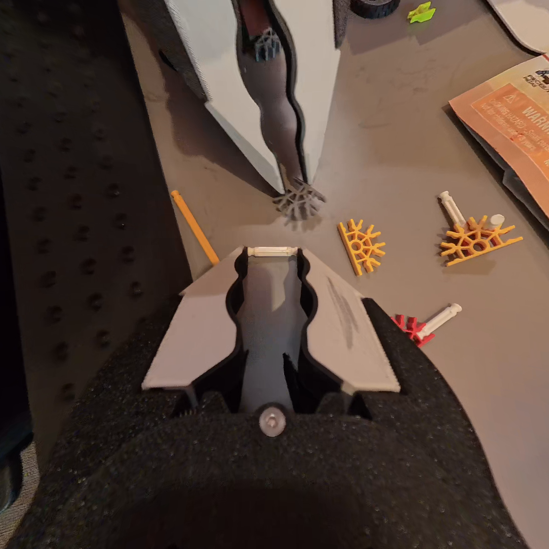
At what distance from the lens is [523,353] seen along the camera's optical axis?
0.468 feet

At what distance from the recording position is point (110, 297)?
0.133 m

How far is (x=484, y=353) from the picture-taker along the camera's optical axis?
0.143 metres

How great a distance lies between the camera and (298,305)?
0.150 meters

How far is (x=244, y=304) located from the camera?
0.151m

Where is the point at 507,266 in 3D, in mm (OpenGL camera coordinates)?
(154, 5, -152)

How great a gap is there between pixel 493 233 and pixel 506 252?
1.21 inches

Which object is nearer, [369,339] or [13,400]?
[369,339]

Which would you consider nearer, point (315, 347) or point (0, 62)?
point (315, 347)

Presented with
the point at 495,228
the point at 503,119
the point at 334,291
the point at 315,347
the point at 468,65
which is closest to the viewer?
the point at 315,347

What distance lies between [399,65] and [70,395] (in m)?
0.317

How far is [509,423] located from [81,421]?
0.208m

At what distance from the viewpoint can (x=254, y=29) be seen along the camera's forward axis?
13.4cm

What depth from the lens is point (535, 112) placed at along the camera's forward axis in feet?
0.518

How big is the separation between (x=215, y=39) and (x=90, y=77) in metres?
0.125

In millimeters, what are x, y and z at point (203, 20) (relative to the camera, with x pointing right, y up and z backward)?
(-29, 105, -95)

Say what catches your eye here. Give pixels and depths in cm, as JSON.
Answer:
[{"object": "short white rod", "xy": [272, 251], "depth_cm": 15.2}]

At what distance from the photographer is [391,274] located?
153 millimetres
